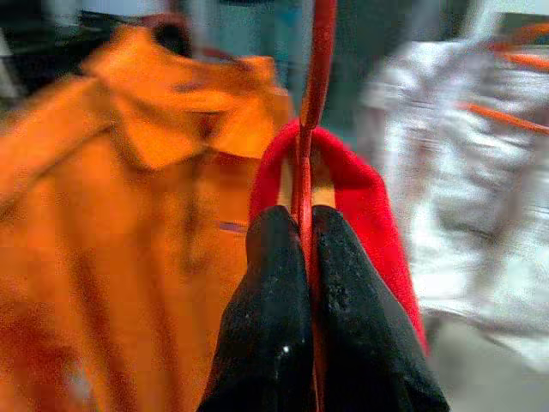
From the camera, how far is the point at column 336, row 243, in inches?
2.9 inches.
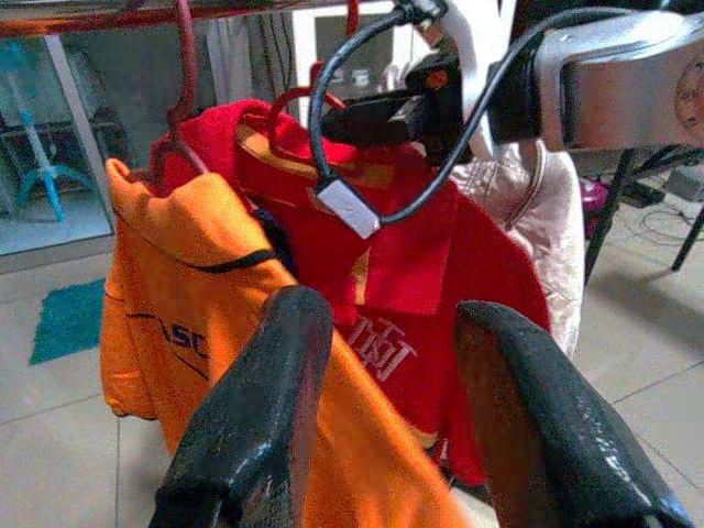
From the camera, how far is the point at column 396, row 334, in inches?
15.3 inches.
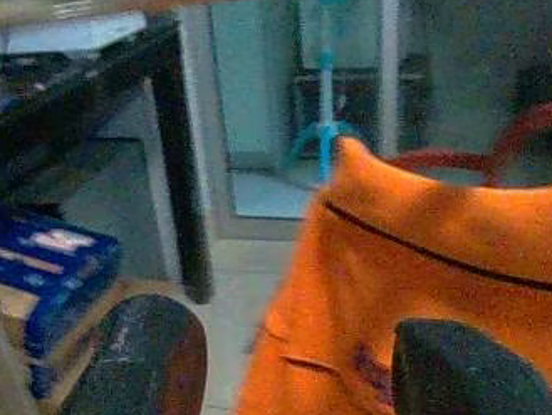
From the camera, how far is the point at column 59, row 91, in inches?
41.7 inches.
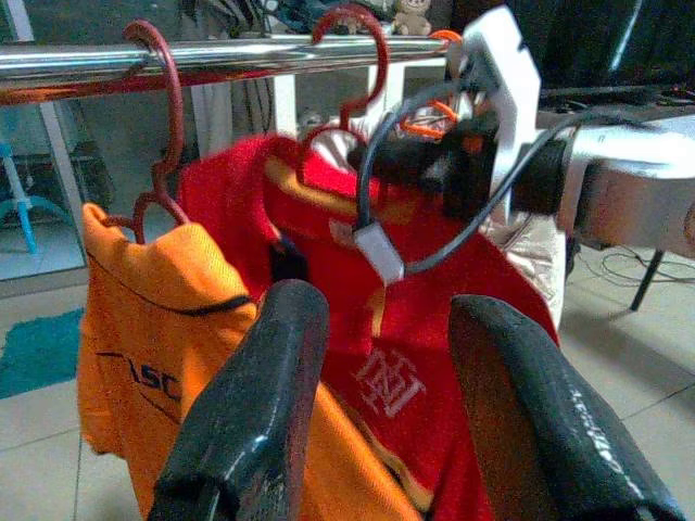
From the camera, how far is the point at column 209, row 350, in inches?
9.6 inches.
